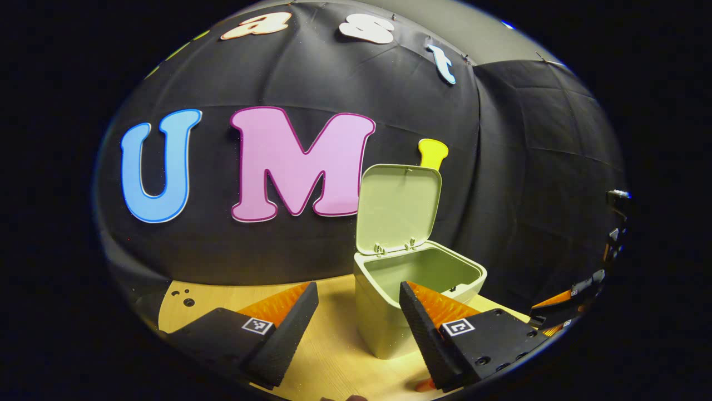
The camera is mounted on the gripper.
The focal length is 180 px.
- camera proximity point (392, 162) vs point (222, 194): point (222, 194)
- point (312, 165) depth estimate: 41 cm
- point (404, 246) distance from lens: 37 cm
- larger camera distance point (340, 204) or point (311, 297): point (340, 204)
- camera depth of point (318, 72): 33 cm
